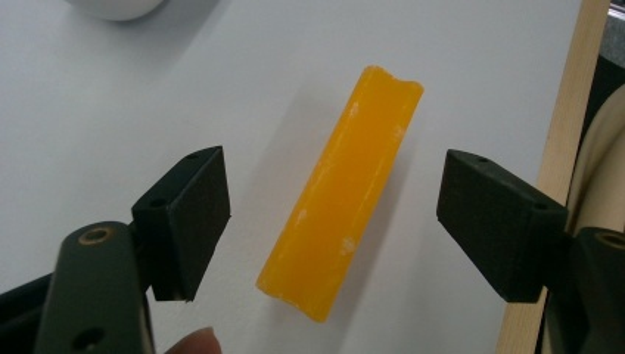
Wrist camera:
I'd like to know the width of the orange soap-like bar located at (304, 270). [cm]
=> About 2.8 cm.
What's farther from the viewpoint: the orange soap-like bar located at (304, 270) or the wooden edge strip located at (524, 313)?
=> The wooden edge strip.
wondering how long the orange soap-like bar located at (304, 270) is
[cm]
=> About 10.4 cm.
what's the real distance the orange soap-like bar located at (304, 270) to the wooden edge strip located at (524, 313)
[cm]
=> About 13.2 cm.
